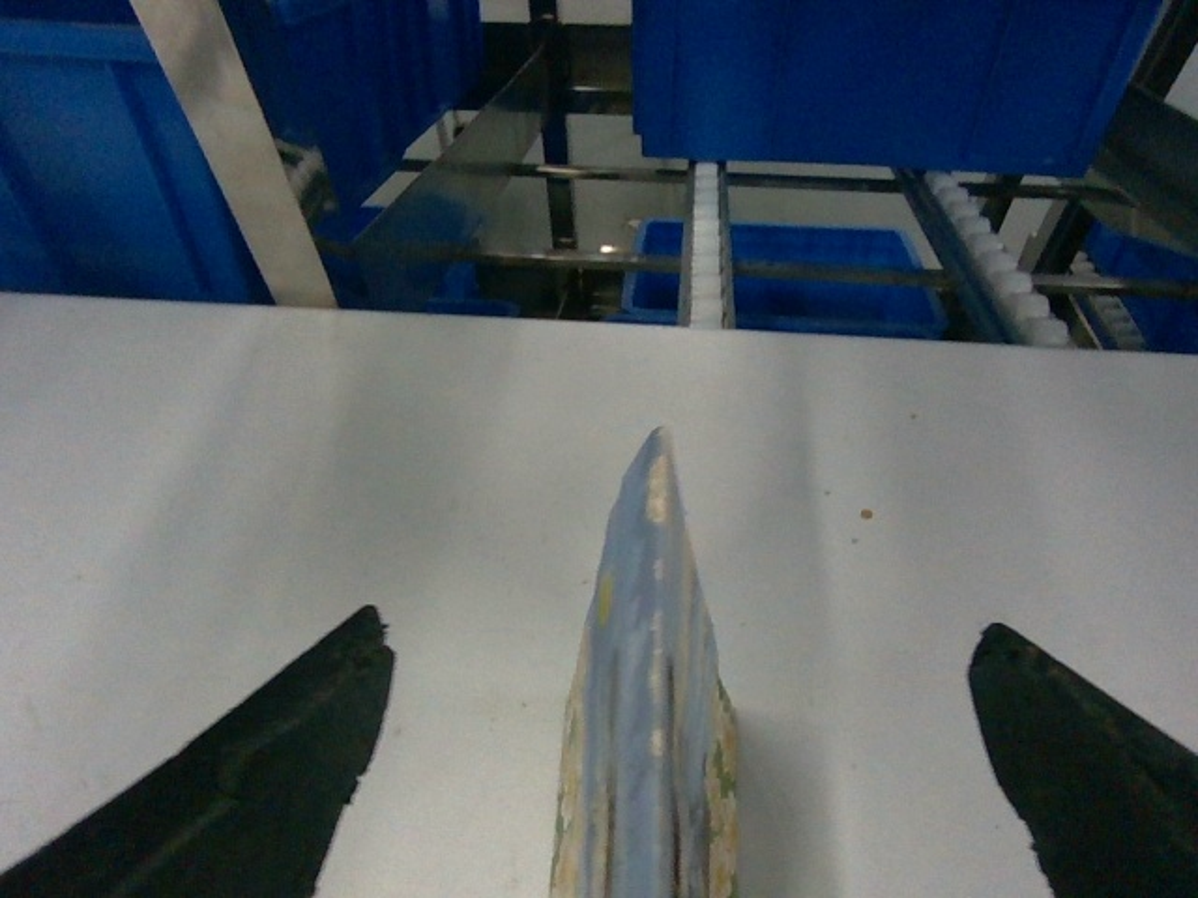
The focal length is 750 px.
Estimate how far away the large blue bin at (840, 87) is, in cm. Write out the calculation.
Physical span ~ 43.2 cm
Opposite edges: (635, 87), (1124, 87)
Apparent span = 1124 - 635 = 489 px
Distance = focal length * physical span / apparent span = 750 * 43.2 / 489 = 66.3 cm
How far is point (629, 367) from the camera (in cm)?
37.6
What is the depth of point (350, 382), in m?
0.374
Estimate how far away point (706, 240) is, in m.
0.600
